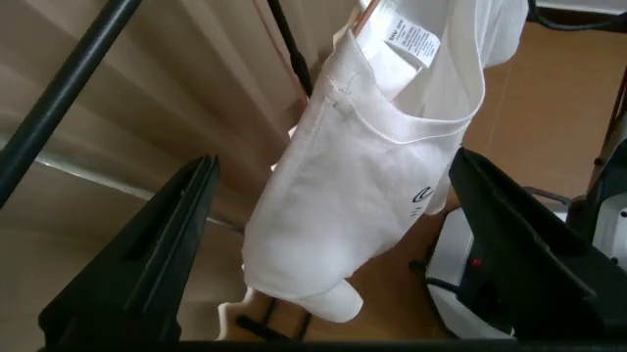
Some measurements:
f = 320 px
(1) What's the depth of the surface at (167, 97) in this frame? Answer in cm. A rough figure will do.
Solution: 77 centimetres.
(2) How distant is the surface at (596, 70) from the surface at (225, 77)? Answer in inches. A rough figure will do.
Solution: 60 inches.
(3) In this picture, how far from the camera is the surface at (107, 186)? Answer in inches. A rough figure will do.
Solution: 27 inches.
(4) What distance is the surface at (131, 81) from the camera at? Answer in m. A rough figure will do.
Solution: 0.66 metres.
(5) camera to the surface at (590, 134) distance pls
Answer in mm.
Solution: 1275 millimetres.
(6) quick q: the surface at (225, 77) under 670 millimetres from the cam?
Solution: No.
